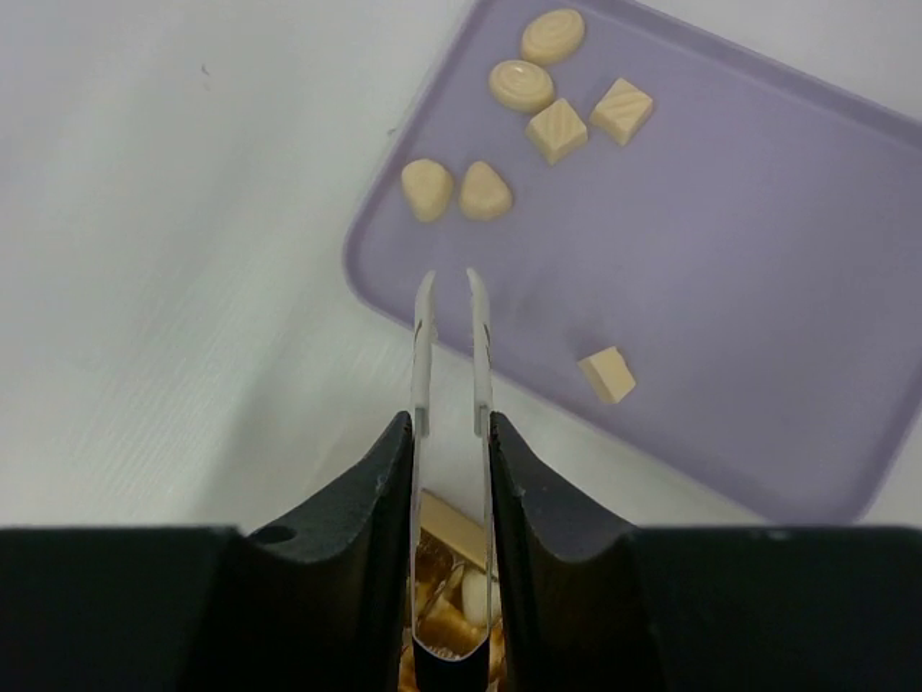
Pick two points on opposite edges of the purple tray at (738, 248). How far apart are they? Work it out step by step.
True span ≈ 22.1 cm
Opposite edges: (583, 417), (772, 62)
Apparent span = sqrt((772 - 583)^2 + (417 - 62)^2) = 402 px
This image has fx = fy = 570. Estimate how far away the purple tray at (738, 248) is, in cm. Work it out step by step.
Distance from the camera = focal length * true span / apparent span = 570 * 22.1 / 402 = 31.3 cm
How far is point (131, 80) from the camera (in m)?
0.359
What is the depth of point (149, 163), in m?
0.352
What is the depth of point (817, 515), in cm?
28.8
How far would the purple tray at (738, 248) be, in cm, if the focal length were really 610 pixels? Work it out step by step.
Distance from the camera = focal length * true span / apparent span = 610 * 22.1 / 402 = 33.5 cm
